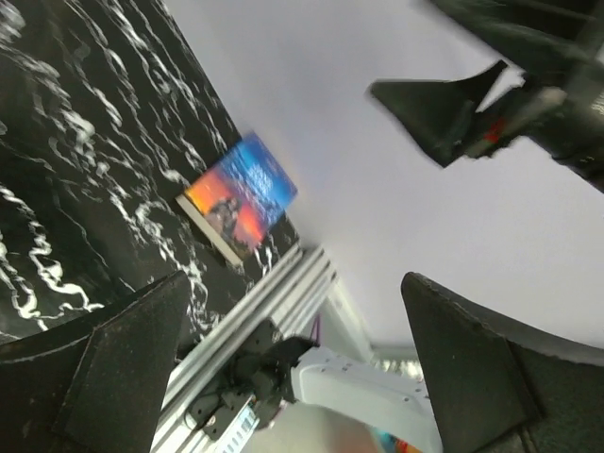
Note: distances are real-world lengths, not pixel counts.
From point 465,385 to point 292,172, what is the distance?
65.7cm

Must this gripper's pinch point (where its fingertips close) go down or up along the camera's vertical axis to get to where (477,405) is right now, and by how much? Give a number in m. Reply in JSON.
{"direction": "down", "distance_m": 0.023}

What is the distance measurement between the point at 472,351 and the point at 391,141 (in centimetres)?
54.7

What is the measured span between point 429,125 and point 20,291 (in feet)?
1.50

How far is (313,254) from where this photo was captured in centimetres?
78.2

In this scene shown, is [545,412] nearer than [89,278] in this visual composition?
Yes

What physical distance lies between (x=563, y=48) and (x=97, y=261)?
0.51m

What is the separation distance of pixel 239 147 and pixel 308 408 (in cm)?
49.3

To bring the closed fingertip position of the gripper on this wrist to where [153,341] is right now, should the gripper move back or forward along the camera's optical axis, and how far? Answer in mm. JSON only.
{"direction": "back", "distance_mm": 40}

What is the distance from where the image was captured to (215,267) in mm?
599

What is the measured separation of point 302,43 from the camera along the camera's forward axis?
0.58m

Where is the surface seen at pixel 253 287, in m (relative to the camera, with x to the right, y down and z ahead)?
(-0.088, 0.101, 0.649)

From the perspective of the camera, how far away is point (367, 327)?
862mm

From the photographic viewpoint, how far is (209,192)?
590 mm

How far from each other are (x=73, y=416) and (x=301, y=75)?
61.5cm

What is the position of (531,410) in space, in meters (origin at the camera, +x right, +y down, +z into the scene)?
(0.043, 0.034, 0.068)

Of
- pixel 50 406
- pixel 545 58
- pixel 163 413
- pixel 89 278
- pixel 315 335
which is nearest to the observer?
pixel 50 406

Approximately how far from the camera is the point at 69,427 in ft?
0.23

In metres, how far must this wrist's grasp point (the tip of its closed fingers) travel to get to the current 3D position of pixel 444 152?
0.19

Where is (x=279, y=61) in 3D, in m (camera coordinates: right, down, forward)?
(-0.040, -0.282, 0.615)

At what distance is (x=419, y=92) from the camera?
286 mm

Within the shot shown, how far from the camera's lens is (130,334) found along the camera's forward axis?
94 mm

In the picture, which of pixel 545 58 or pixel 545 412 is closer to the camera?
pixel 545 412

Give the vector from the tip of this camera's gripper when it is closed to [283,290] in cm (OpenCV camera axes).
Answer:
(-3.6, 9.5, 55.1)

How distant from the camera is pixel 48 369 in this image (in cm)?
6.4

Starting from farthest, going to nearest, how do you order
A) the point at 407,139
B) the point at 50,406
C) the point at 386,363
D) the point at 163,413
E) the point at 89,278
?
the point at 386,363 → the point at 407,139 → the point at 163,413 → the point at 89,278 → the point at 50,406

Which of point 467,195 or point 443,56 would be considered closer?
point 443,56
